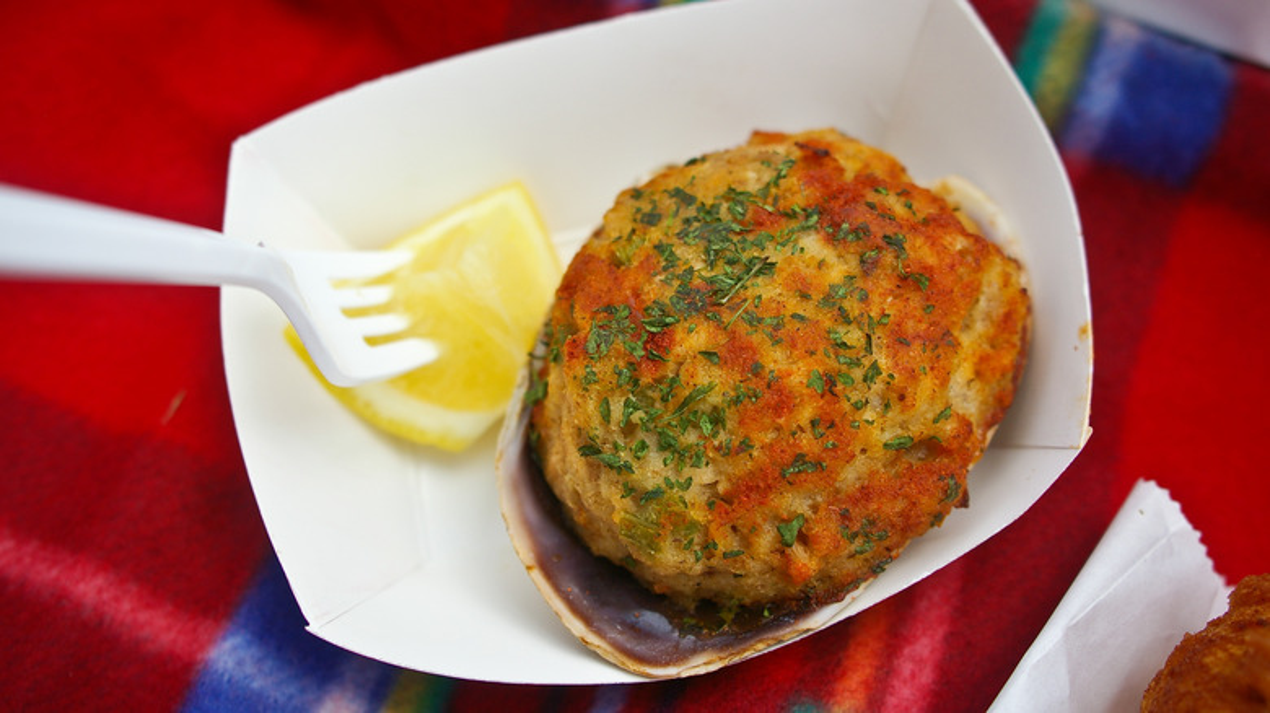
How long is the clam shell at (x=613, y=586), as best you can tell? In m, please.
around 0.090 metres
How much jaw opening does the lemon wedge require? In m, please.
around 0.029 metres
